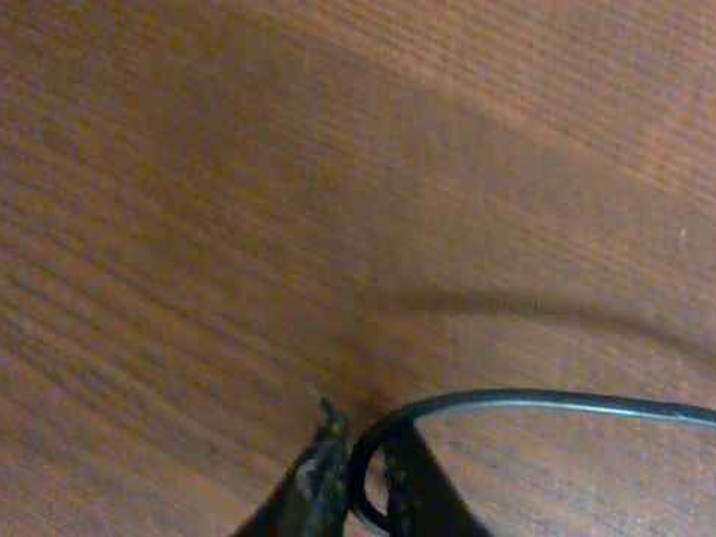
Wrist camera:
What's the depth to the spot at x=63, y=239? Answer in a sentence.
The depth is 11.5 cm.
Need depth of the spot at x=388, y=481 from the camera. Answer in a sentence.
It's 9.8 cm away.
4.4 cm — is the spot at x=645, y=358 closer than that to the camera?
no
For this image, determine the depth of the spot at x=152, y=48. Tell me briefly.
Roughly 11.8 cm.
